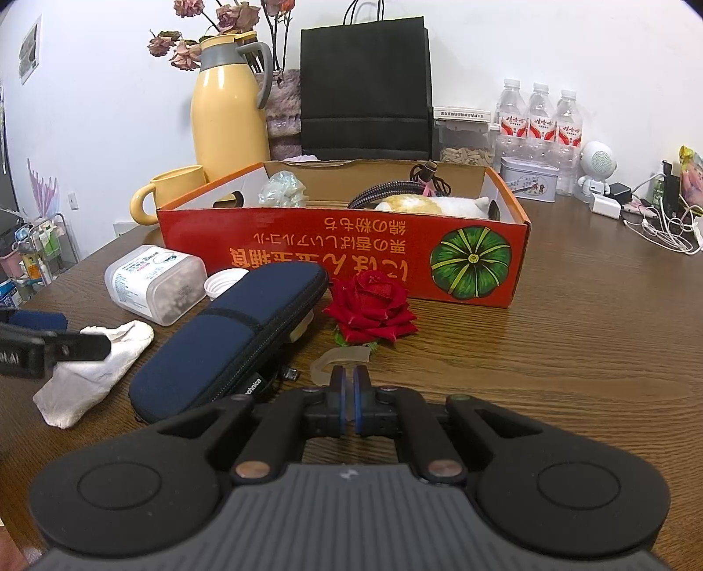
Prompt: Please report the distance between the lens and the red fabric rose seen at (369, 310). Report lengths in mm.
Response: 196 millimeters

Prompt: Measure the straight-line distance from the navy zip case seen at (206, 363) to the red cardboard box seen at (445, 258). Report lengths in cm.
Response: 16.7 centimeters

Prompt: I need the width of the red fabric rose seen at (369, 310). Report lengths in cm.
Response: 4.6 centimeters

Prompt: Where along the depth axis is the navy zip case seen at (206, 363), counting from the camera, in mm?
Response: 141 millimeters

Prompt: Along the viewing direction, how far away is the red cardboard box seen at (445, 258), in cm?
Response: 22.2 centimeters

